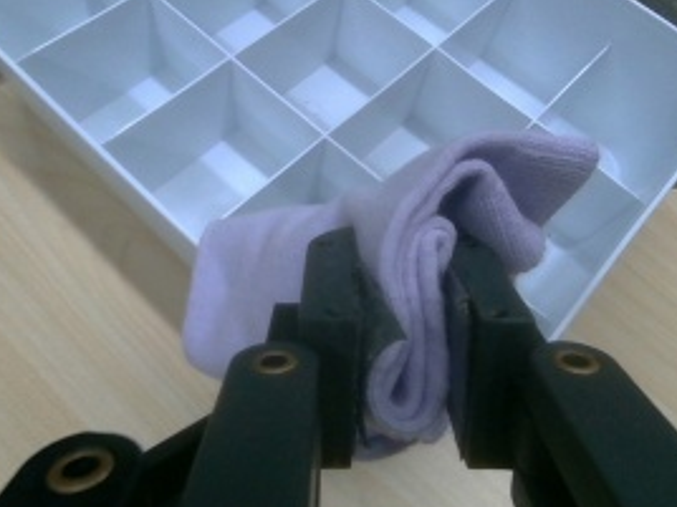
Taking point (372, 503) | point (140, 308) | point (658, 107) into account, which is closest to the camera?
point (372, 503)

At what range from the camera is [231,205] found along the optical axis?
0.28 m

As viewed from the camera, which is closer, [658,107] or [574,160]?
[574,160]

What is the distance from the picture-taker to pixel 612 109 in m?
0.30

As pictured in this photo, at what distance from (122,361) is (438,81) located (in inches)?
8.12

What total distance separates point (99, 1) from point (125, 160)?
12.9 centimetres

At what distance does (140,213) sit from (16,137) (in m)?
0.10

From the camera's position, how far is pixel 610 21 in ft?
0.90

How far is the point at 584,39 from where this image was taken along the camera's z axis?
0.953ft

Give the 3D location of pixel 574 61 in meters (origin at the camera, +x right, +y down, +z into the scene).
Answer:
(0.132, -0.107, 0.302)

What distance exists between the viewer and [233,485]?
0.166ft

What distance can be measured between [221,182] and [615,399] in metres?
0.25

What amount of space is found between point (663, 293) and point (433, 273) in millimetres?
259

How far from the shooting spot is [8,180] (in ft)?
0.92

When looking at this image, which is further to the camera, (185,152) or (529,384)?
(185,152)

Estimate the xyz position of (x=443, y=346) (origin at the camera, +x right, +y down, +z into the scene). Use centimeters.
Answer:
(1.6, 1.4, 8.4)

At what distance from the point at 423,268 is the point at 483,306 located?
13 millimetres

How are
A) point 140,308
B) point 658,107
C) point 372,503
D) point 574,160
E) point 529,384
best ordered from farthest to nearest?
point 658,107 → point 140,308 → point 372,503 → point 574,160 → point 529,384

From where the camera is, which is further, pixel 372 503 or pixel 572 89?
pixel 572 89

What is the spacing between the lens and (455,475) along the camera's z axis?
246 millimetres

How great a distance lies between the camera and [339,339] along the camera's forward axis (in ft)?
0.24

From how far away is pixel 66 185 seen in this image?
0.28 m

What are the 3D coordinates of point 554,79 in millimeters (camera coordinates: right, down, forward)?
(126, -102, 317)
